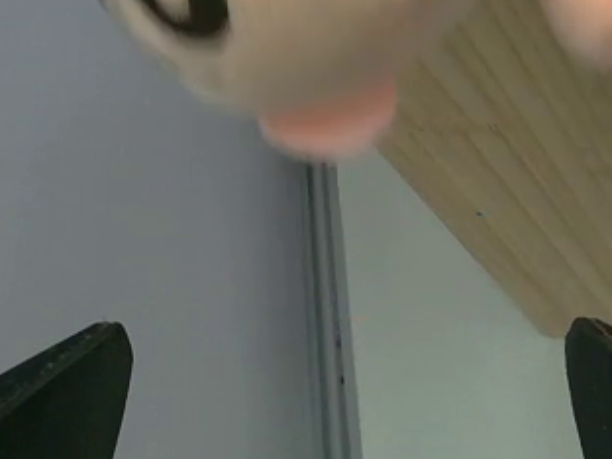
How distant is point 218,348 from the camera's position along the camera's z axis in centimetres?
71.5

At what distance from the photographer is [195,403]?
0.659 m

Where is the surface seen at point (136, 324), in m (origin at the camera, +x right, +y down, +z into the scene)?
(-0.139, 0.079, 0.637)

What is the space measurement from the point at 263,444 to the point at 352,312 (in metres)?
0.166

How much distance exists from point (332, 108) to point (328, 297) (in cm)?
71.7

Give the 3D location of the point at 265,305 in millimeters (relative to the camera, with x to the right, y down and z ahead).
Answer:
(-41, 79, 805)

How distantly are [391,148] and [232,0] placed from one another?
349 millimetres

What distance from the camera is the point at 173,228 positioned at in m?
0.730

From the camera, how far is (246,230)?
2.735 ft

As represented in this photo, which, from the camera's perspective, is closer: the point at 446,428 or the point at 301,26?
the point at 301,26

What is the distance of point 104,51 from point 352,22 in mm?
671

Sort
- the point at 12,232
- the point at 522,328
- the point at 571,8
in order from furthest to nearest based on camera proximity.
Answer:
1. the point at 522,328
2. the point at 12,232
3. the point at 571,8

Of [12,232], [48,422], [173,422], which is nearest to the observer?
[48,422]

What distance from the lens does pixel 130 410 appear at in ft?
1.948

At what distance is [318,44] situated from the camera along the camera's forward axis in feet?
0.411

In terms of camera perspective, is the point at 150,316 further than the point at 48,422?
Yes

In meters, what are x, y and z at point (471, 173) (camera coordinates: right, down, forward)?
(0.098, -0.033, 0.451)

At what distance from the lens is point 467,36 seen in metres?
0.341

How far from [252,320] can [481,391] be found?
0.243 meters

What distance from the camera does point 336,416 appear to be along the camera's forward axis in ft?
2.507

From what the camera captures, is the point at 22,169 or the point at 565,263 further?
the point at 22,169

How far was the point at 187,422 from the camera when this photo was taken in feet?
2.100

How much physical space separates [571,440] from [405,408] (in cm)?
16.0
